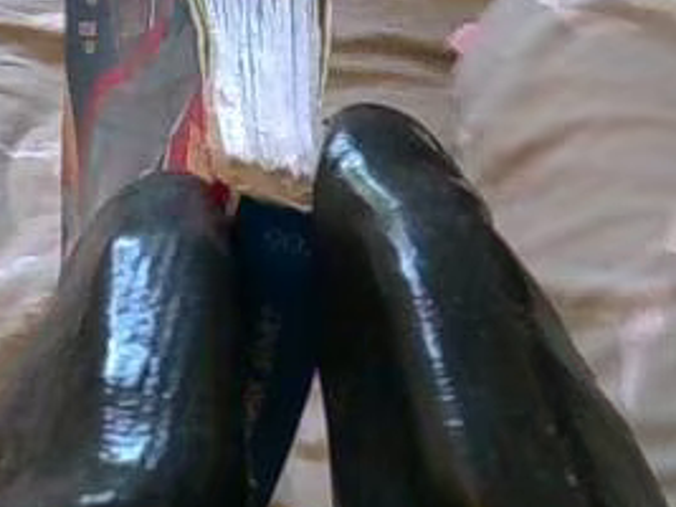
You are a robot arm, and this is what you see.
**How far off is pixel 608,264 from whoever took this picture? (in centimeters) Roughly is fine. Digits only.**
41

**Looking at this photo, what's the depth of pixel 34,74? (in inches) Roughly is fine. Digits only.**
25

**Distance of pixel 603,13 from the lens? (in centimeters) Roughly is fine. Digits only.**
55

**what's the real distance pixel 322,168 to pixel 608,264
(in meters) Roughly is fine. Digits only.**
0.35

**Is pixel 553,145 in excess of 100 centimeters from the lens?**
No.

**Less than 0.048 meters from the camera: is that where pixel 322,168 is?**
No.

